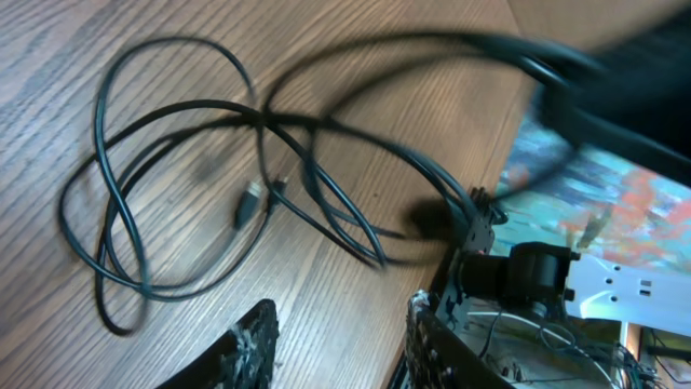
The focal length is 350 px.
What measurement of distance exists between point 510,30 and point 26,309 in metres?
0.843

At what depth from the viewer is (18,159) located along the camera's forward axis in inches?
9.19

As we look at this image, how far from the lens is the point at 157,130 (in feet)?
0.946

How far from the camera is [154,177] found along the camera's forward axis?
28.6cm

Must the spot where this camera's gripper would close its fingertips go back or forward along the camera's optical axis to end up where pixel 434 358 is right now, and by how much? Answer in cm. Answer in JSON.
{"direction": "back", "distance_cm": 2.8}

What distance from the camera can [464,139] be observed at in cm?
58.5

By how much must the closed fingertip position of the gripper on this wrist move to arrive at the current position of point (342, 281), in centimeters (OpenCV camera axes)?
(-0.3, 6.6, 31.1)

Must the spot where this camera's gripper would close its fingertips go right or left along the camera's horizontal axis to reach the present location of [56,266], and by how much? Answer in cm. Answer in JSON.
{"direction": "left", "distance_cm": 20.2}

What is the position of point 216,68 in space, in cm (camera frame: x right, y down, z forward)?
(-12.0, -11.7, 32.3)

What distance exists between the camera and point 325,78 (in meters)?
0.404

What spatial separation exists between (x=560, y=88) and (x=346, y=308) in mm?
341

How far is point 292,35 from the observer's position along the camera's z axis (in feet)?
1.239

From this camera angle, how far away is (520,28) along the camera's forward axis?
0.753 meters

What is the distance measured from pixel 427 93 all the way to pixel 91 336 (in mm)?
484

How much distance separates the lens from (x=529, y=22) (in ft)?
2.440

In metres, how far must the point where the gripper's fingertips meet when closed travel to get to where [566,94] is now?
0.105

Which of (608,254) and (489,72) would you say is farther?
(608,254)

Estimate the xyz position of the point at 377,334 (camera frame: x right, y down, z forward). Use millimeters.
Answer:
(38, 173, 435)

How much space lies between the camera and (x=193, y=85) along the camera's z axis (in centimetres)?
30.9

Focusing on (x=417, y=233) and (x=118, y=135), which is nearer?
(x=118, y=135)

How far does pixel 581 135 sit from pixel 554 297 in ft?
1.075

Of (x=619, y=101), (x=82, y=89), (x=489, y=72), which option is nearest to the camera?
(x=619, y=101)

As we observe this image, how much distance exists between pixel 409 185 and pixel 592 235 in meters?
0.900

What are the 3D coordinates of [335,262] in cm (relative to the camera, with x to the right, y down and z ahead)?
(-1.3, 7.6, 39.9)

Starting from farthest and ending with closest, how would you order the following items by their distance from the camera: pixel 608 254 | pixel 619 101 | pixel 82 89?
pixel 608 254 > pixel 82 89 > pixel 619 101

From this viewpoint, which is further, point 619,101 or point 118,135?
point 118,135

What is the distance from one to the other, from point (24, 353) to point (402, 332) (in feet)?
1.239
